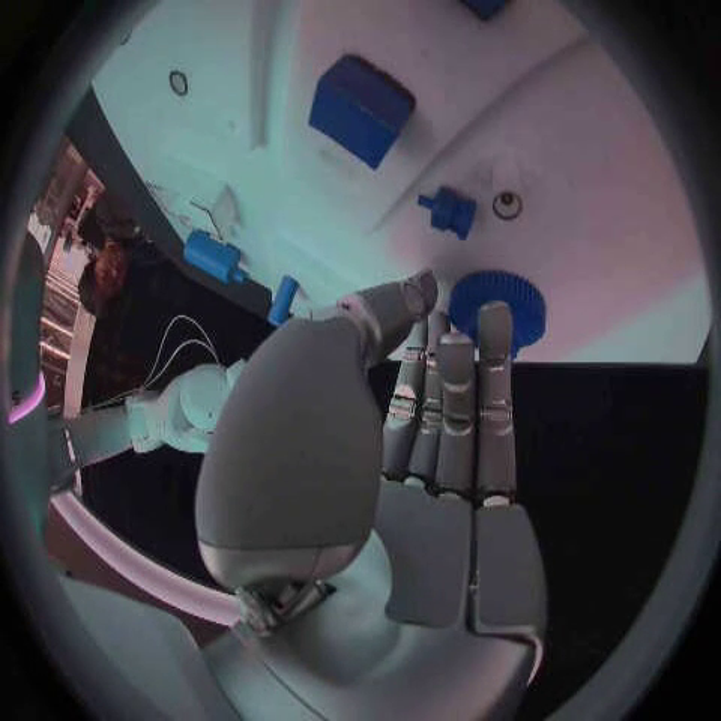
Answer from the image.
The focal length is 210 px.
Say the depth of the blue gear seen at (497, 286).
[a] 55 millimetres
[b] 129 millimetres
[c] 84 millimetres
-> [c]
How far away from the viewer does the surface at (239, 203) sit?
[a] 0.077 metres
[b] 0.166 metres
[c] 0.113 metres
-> [c]
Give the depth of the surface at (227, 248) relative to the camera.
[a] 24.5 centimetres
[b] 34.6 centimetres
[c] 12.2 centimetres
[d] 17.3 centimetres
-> [d]
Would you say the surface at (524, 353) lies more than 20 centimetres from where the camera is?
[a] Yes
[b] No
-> [b]
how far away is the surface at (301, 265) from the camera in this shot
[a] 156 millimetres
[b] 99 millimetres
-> [a]
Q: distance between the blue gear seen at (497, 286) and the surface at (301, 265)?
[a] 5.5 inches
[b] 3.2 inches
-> [a]
